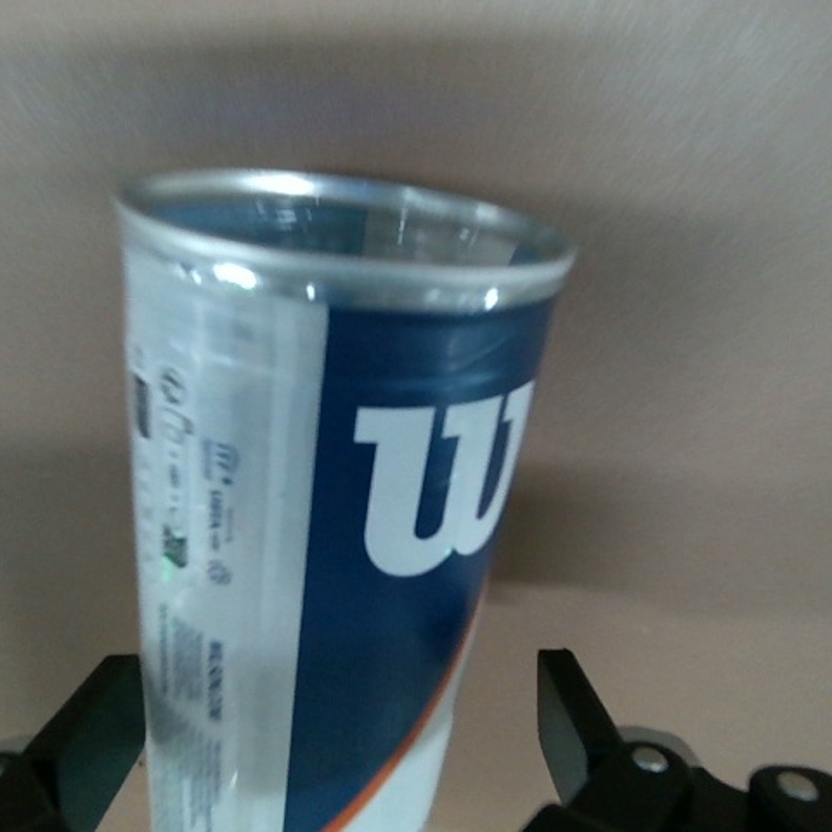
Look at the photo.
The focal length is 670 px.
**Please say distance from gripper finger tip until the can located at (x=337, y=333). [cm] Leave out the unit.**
10

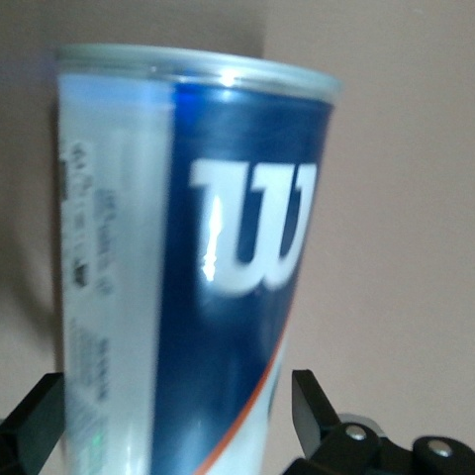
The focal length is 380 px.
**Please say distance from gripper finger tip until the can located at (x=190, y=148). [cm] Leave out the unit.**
11

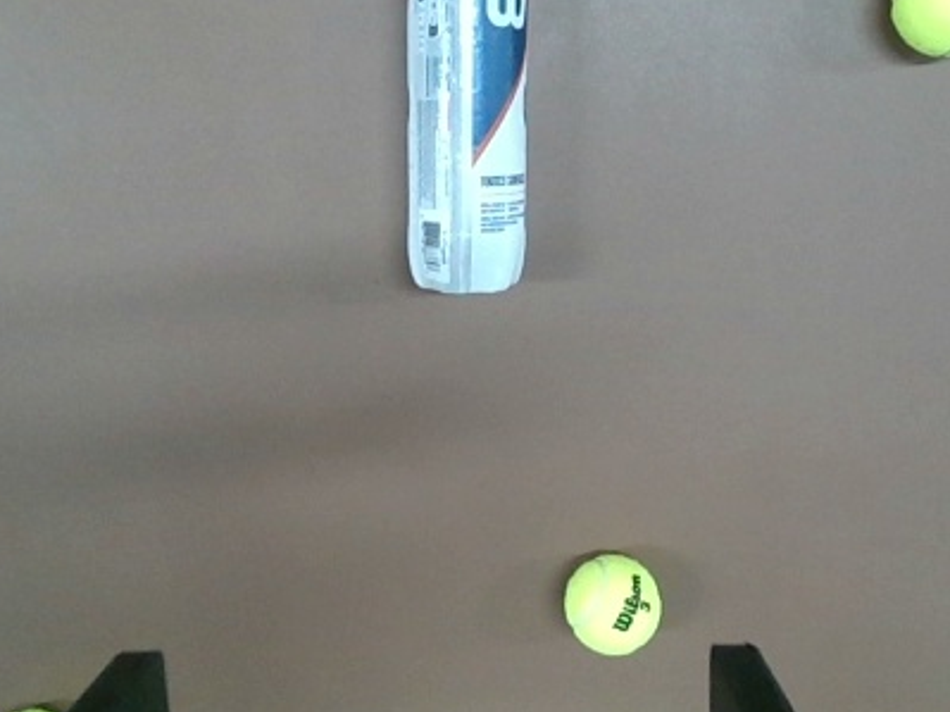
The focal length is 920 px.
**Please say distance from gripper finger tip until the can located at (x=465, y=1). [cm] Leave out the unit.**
44

